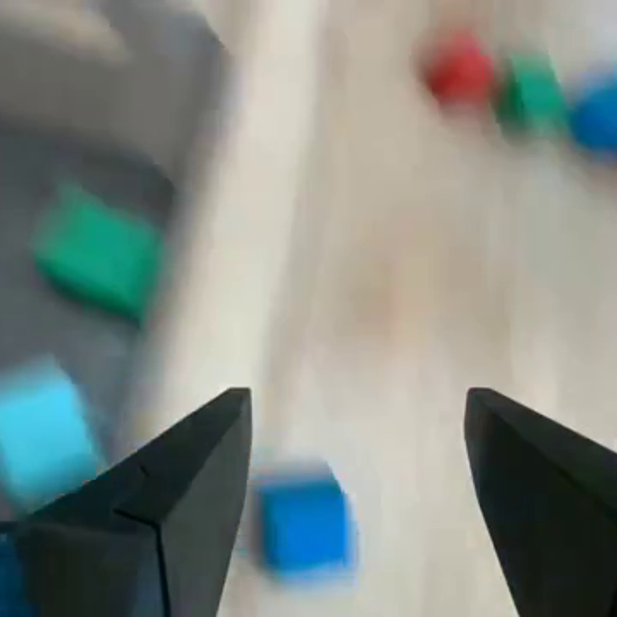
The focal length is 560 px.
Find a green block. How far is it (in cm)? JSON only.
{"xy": [98, 252], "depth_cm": 21.0}
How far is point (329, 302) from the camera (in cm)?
25.2
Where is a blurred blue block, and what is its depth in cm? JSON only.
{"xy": [305, 525], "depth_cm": 19.9}
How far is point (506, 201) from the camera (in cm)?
30.0
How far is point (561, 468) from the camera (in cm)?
7.0
